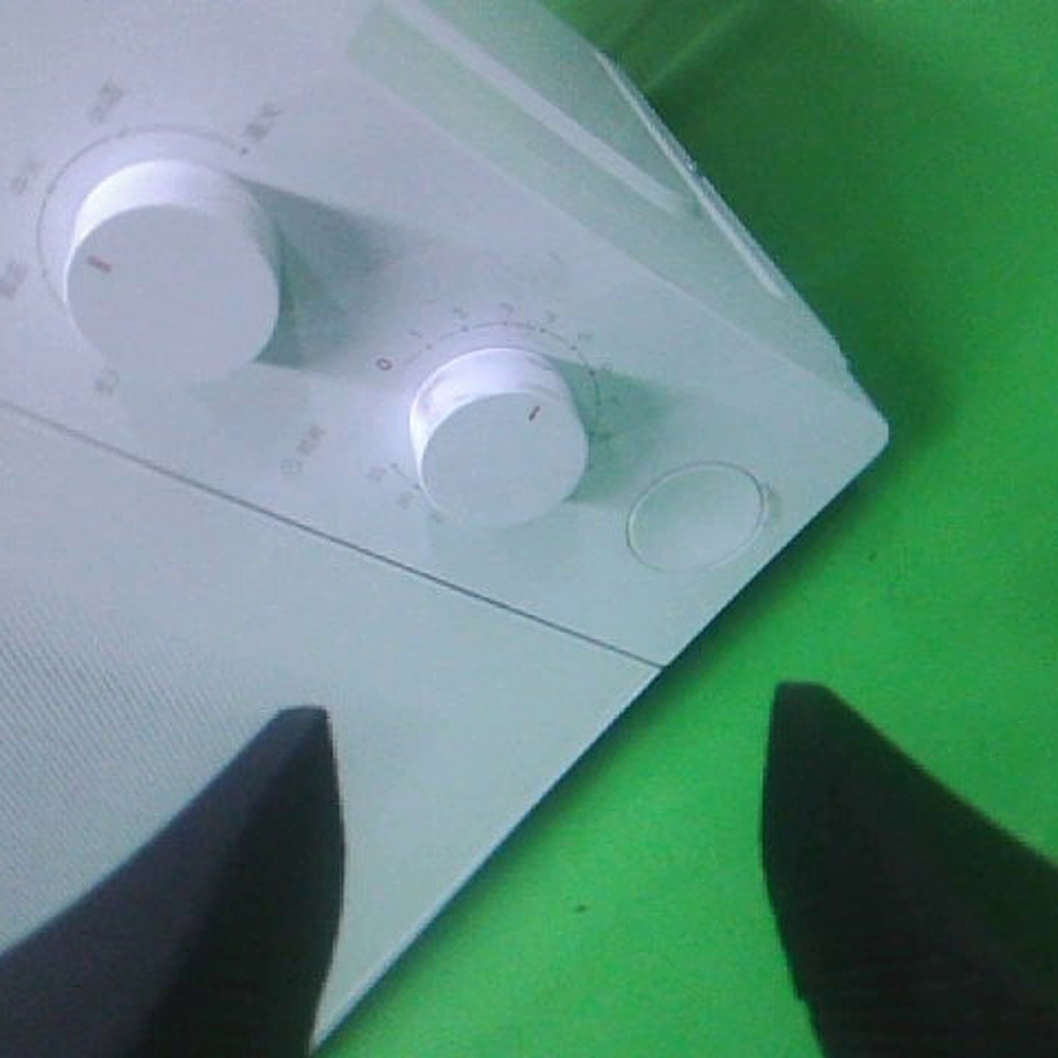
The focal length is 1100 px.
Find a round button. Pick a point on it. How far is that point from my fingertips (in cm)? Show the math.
Where the fingertips would meet: at (527, 775), depth ≈ 12.0 cm
Round button: at (695, 519), depth ≈ 26.6 cm
Ahead = object depth − fingertip depth = 26.6 − 12.0 = 14.6 cm
Right of the fingertips ≈ 4.1 cm
Down from the fingertips ≈ -2.4 cm
Total distance = √(ahead² + right² + down²) = √(14.6² + 4.1² + (-2.4)²) = 15.4 cm
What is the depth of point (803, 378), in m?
0.25
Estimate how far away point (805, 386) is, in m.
0.25
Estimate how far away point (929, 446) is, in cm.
26.7
